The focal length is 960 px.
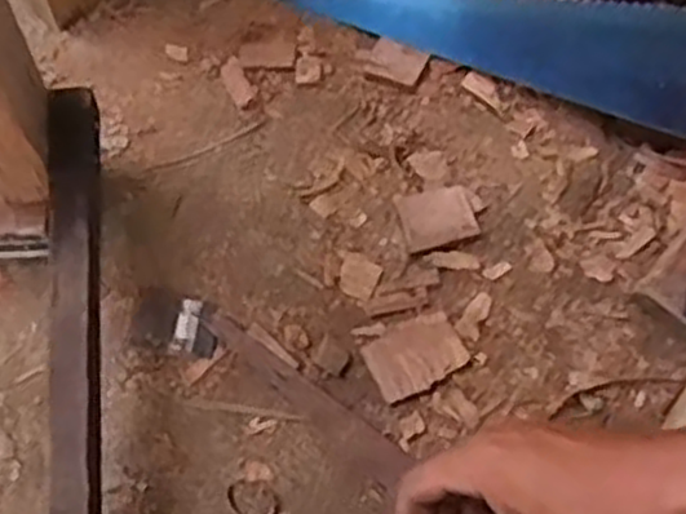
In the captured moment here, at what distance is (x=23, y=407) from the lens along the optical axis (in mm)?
573

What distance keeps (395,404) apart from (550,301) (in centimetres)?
12.0

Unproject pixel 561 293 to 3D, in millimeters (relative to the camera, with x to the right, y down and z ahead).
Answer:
(138, 23, 607)

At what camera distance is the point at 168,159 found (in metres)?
0.630

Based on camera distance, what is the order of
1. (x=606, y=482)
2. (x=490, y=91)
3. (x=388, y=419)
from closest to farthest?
(x=606, y=482) → (x=388, y=419) → (x=490, y=91)

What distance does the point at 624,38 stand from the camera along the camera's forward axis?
1.992ft

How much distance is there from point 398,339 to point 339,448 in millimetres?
75

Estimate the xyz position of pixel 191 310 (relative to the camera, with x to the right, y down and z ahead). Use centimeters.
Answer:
(-9.3, 3.3, 59.0)

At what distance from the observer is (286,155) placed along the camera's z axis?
0.632 m

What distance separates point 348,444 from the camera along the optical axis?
56.0cm

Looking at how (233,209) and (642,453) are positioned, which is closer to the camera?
(642,453)

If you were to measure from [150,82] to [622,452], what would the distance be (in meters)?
0.400

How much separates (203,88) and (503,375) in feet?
0.902

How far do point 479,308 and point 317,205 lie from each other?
0.404ft

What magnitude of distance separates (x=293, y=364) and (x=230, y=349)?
4.0 centimetres

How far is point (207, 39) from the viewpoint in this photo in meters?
0.663

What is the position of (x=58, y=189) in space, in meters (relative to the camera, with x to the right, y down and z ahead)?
(-0.157, -0.037, 0.527)

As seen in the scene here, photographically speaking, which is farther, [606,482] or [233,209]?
[233,209]

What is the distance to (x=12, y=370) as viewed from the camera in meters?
0.581

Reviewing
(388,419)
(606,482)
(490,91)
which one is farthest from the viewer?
(490,91)

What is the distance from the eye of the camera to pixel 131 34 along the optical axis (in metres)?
0.663

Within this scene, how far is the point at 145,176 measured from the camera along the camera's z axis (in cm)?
62.3

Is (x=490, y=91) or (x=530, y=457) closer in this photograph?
(x=530, y=457)
